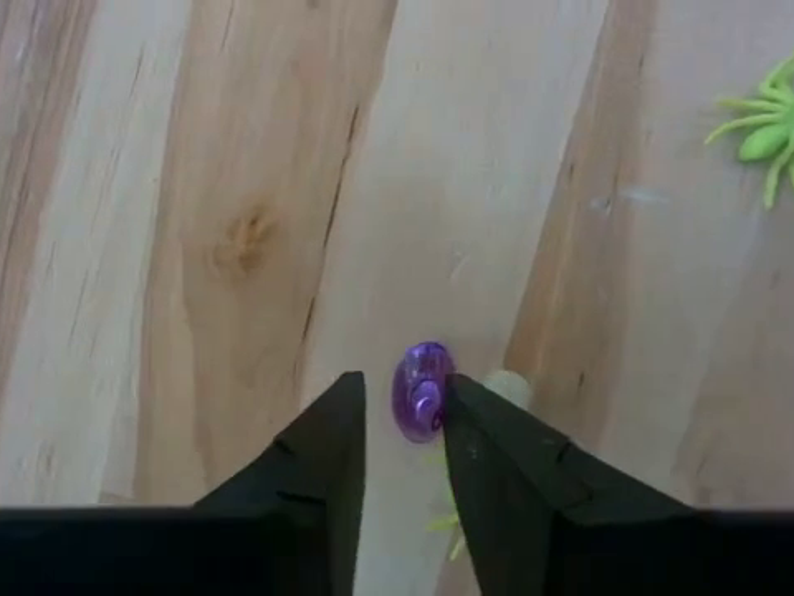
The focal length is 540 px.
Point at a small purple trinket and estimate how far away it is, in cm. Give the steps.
Position in the image: (427, 365)
Edge pixels: (408, 438), (431, 341)
Apparent size = √((431 − 408)² + (438 − 341)²) = 100 px
Real size ≈ 2.4 cm
Distance from the camera = focal length × real size / apparent size = 540 × 2.4 / 100 = 13.0 cm
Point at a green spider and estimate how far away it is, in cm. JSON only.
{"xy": [784, 141], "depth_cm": 11.5}
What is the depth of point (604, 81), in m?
0.12
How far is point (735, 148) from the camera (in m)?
0.12
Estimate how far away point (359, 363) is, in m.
0.12
